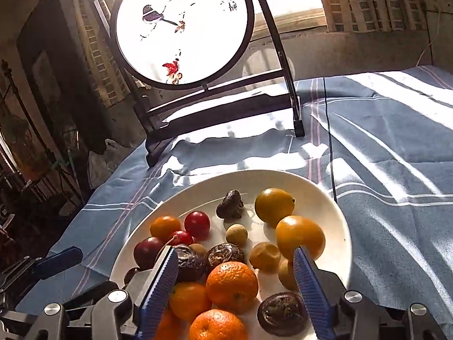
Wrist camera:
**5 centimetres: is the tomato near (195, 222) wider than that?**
No.

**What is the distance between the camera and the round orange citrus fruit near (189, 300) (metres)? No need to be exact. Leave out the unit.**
0.18

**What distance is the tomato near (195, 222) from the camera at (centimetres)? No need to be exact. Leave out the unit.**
27

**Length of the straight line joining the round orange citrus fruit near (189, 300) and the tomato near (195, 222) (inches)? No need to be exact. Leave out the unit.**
4

